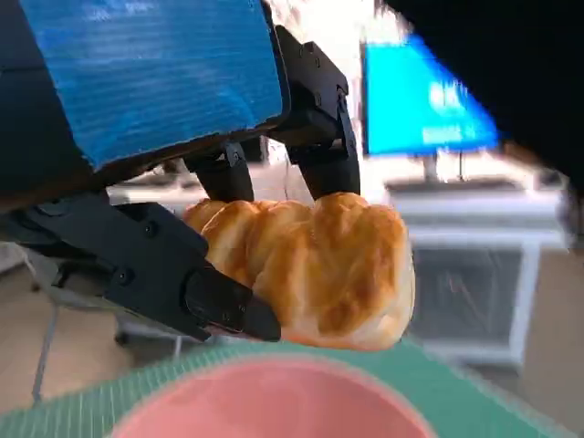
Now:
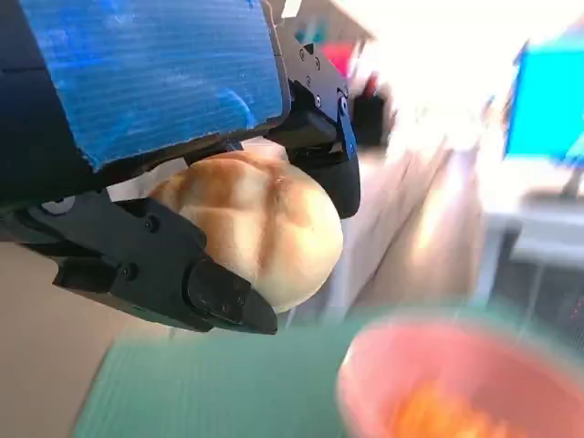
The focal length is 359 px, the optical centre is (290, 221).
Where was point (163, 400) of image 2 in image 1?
out of view
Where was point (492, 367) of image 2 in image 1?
[333, 401]
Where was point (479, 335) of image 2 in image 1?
[316, 363]
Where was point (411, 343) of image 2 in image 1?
[238, 389]
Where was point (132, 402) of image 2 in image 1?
out of view
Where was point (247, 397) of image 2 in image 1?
out of view
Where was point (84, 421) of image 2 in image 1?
out of view
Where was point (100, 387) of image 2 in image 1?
out of view
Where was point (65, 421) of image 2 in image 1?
out of view
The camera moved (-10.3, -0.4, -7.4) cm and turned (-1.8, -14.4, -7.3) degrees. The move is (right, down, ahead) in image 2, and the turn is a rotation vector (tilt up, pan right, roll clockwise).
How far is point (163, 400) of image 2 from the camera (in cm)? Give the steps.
Same point in image 1: out of view, so can't triangulate
Depth: about 36.1 cm
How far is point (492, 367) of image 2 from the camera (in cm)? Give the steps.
Same point in image 1: (333, 401)
Lens distortion: small
Corrected for the turn = (333, 401) rotated by (1.8, 14.4, 7.3) degrees = (403, 407)
Parallax in x = 403 - 492 = -89 px
Pixels from centre = 403 - 290 = 113 px
Depth = (focal length * move right - pixels from centre * move ahead) / parallax = (359 * (-10.3) - 113 * (-7.4)) / (-89) = (-3697.7 - (-836.2)) / (-89) = -2861.5 / (-89) = 32.2 cm
